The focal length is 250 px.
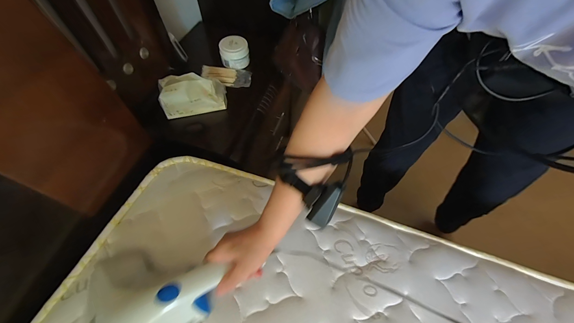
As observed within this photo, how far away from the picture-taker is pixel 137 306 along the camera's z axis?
0.356 metres

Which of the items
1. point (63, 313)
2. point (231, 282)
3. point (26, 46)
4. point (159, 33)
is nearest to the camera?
point (231, 282)

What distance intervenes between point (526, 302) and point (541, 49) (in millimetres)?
489

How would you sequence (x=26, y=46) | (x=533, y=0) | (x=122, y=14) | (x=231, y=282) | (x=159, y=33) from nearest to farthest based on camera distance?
1. (x=533, y=0)
2. (x=231, y=282)
3. (x=26, y=46)
4. (x=122, y=14)
5. (x=159, y=33)

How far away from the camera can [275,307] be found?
1.446 feet

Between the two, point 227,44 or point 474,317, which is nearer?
point 474,317

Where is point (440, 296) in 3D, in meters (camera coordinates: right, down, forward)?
(0.290, 0.255, 0.463)

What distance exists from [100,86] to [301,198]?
40.5 centimetres

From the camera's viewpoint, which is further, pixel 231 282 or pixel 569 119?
pixel 569 119

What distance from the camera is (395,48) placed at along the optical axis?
21.9 cm

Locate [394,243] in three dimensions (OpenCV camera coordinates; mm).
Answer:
(224, 170, 510)

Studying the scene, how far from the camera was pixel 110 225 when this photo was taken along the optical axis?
1.673 ft

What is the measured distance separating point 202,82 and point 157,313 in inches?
20.83

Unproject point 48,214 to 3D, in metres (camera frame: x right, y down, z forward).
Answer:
(-0.457, 0.102, 0.471)

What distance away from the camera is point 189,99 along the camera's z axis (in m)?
0.649

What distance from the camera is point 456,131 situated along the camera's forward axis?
1.914 feet

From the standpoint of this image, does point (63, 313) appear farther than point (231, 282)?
Yes

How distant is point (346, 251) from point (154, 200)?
0.424m

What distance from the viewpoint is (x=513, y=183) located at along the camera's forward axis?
0.579m

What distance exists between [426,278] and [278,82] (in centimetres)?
67.0

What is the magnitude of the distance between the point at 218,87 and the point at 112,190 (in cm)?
35.8

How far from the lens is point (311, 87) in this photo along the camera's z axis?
36.93 inches

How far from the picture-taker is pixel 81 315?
42.4 cm
